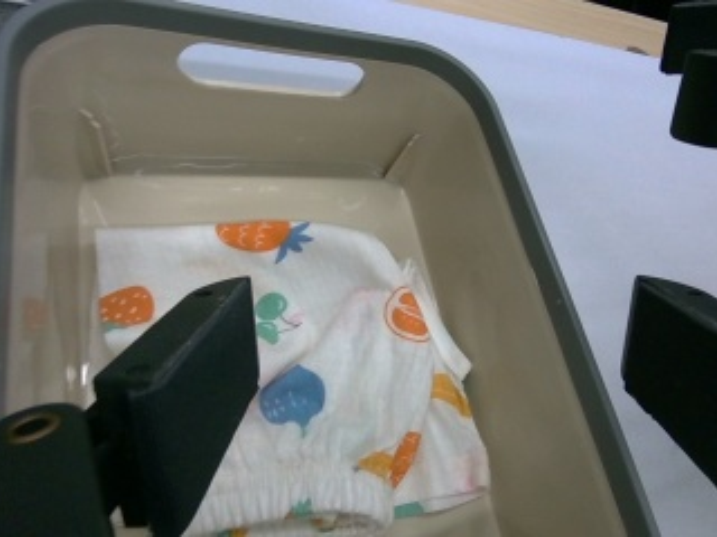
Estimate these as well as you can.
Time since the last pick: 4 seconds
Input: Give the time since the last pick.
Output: 4 seconds
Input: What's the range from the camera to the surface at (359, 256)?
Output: roughly 0.240 m
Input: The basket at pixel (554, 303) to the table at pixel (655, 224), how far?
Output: roughly 0.252 m
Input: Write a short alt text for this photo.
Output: Black gripper jaws over a beige bin holding a white garment with a colourful fruit print.
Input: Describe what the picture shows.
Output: A white piece of clothing printed with colourful fruit lies in a beige plastic bin with a grey rim, on a pale surface, with black gripper parts in the foreground.
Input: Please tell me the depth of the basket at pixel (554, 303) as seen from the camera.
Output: roughly 0.197 m
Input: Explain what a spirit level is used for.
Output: A spirit level is used to check whether a surface is perfectly horizontal or vertical.
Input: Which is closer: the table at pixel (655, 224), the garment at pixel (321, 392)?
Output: the garment
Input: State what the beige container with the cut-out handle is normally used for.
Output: It is normally used for storing and carrying things such as laundry or household items.
